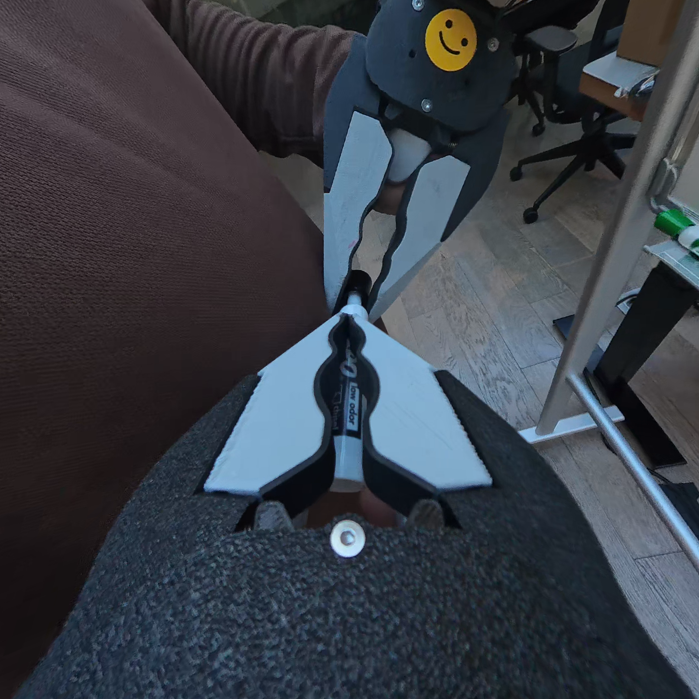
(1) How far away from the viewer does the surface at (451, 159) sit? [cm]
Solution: 15.4
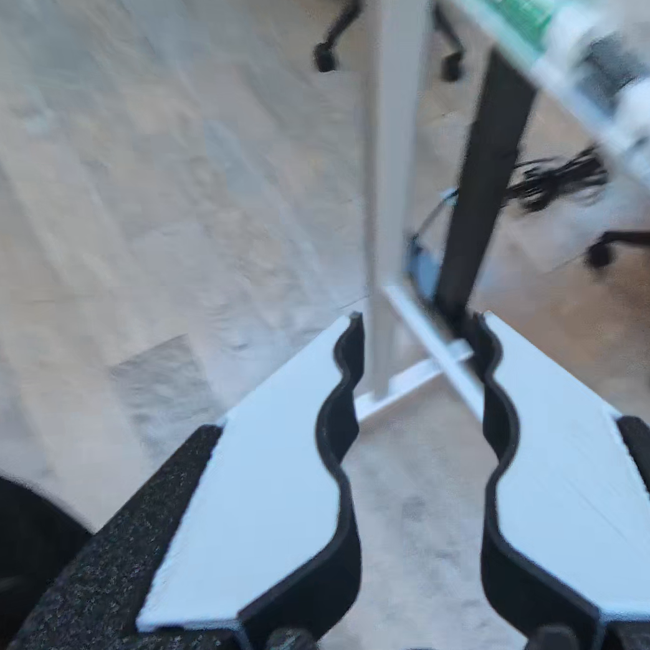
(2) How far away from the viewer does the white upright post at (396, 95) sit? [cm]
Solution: 40.5
